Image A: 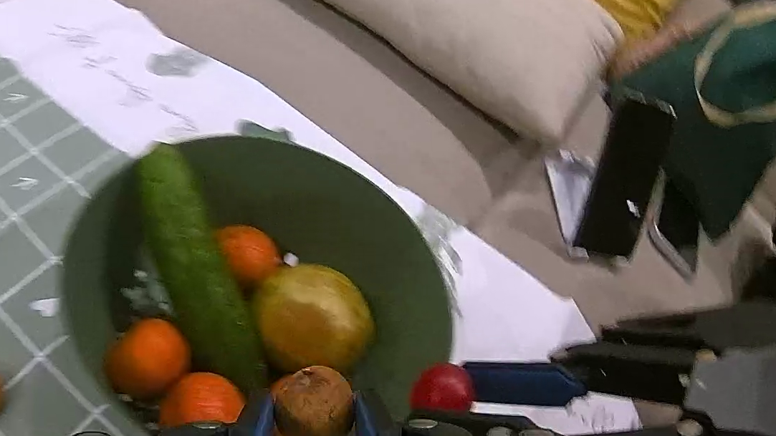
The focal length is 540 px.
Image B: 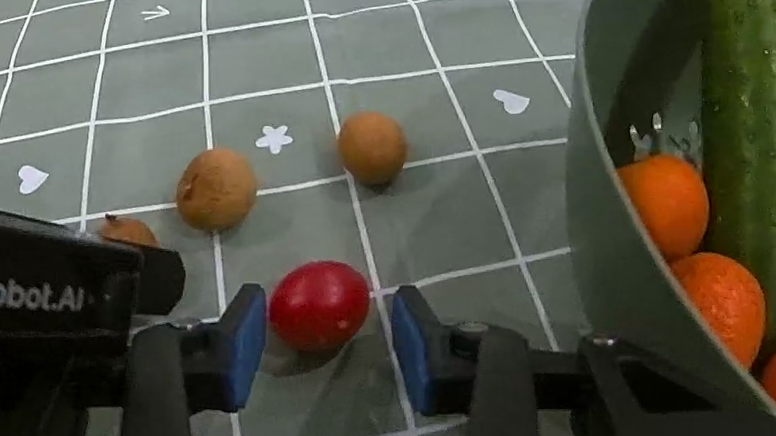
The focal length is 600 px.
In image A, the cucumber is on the left.
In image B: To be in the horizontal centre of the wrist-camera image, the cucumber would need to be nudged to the left.
